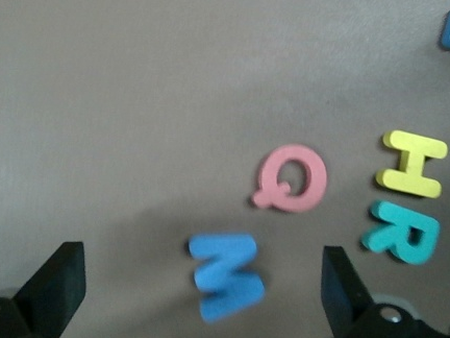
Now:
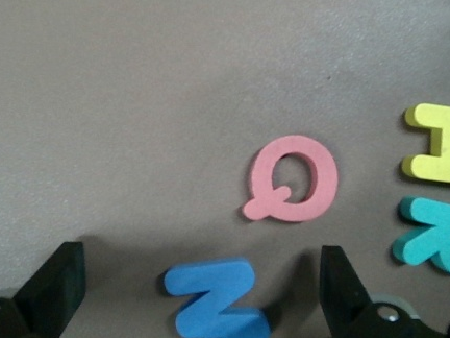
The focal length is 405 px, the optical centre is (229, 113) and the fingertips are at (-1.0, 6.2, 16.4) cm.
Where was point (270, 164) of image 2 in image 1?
[276, 165]
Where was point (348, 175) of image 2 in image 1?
[334, 180]
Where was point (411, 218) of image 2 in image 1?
[378, 217]
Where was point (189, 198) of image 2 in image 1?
[210, 184]
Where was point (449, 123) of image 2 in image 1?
[415, 148]
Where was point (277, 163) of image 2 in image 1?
[282, 165]
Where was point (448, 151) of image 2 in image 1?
[412, 169]
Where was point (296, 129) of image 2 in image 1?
[298, 140]
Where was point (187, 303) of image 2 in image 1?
[204, 264]
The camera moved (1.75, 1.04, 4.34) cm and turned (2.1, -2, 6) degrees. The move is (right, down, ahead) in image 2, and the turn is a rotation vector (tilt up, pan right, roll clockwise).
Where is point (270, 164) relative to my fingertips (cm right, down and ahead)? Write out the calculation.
In image 1: (276, 165)
Lens distortion: small
Corrected for the turn = (276, 165) rotated by (-2.1, 2, -6) degrees = (297, 174)
Shift in x = 297 - 270 = 27 px
Pixels from centre = 297 - 229 = 68 px
Depth = (focal length * move right - pixels from centre * move ahead) / shift = (405 * 1.75 - 68 * 4.34) / 27 = (708.75 - 295.12) / 27 = 413.63 / 27 = 15.3 cm
Right of the camera = (x - centre x) * depth / focal length = (270 - 229) * 15.3 / 405 = 1.5 cm
Down from the camera = (y - centre y) * depth / focal length = (164 - 113) * 15.3 / 405 = 1.9 cm
Offset = (right, down, depth) - fingertips = (1.5, 1.9, 15.3) - (-1.0, 6.2, 16.4) = (2.5, -4.3, -1.1) cm
Between the fingers? no
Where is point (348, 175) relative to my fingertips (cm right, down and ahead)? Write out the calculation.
In image 1: (334, 180)
Lens distortion: small
Corrected for the turn = (334, 180) rotated by (-2.1, 2, -6) degrees = (357, 184)
Shift in x = 357 - 348 = 9 px, too small to triangulate
Depth by eye ~ 15.8 cm
Right of the camera = (x - centre x) * depth / focal length = (348 - 229) * 15.8 / 405 = 4.6 cm
Down from the camera = (y - centre y) * depth / focal length = (175 - 113) * 15.8 / 405 = 2.4 cm
Offset = (right, down, depth) - fingertips = (4.6, 2.4, 15.8) - (-1.0, 6.2, 16.4) = (5.6, -3.8, -0.6) cm
Between the fingers? no
